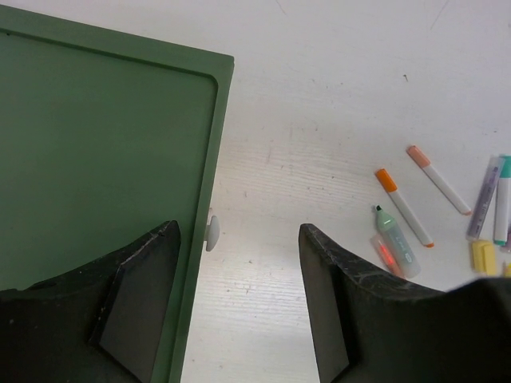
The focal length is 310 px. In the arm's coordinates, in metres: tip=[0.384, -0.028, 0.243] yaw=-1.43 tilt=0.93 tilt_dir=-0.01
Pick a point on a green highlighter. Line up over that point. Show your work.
Green highlighter: at (393, 239)
Where the gripper would land: (210, 214)
Gap right in the image ≈ 0.229 m
Gap up in the image ≈ -0.033 m
Image right, in the arm's axes = (cos(yaw), sin(yaw)) = (cos(-1.43), sin(-1.43)) = (0.140, -0.990)
Image up, in the arm's axes = (-sin(yaw), cos(yaw)) = (0.990, 0.140)
Move = gap right × image right + gap up × image up = 0.229 × (0.140, -0.990) + (-0.033) × (0.990, 0.140) = (-0.001, -0.231) m
Goal = tip + move = (0.384, -0.028) + (-0.001, -0.231) = (0.383, -0.259) m
Length of the move = √((-0.001)² + (-0.231)²) = 0.231 m
Lined up before moving (within 0.02 m)? 0.231 ≥ 0.02, so no
